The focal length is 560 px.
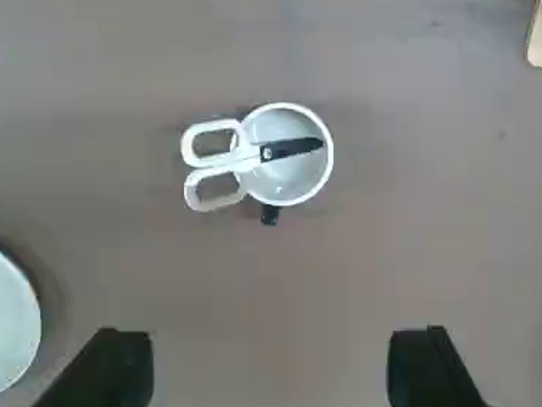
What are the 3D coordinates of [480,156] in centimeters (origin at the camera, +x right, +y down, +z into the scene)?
(22.5, -5.1, 57.9)

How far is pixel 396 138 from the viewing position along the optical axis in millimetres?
582

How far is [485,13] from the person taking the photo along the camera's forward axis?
21.32 inches

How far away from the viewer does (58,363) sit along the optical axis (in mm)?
681

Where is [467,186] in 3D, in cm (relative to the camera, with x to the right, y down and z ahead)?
(21.3, -1.9, 58.8)

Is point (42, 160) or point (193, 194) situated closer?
point (193, 194)

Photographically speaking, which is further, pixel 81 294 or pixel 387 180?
pixel 81 294

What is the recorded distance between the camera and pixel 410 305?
24.71 inches

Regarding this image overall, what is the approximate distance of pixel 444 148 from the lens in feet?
1.903

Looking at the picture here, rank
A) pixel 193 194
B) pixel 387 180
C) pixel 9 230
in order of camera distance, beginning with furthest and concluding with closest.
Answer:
pixel 9 230 → pixel 387 180 → pixel 193 194

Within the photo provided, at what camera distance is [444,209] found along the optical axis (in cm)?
59.6

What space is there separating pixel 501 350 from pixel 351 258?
205mm

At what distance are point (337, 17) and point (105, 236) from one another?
13.67 inches

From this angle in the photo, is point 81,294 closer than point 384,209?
No

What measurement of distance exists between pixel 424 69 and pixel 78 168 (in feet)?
1.269

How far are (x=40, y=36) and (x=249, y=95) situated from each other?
226mm

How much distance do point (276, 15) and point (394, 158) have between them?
0.640 ft

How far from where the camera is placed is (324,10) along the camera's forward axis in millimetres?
555

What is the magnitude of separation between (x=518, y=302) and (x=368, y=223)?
194 mm

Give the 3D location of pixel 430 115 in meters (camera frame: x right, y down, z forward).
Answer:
(0.169, -0.093, 0.573)

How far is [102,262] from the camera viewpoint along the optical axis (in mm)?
644

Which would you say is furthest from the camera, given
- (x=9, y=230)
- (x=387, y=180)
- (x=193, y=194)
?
(x=9, y=230)

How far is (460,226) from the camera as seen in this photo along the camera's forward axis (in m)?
0.600
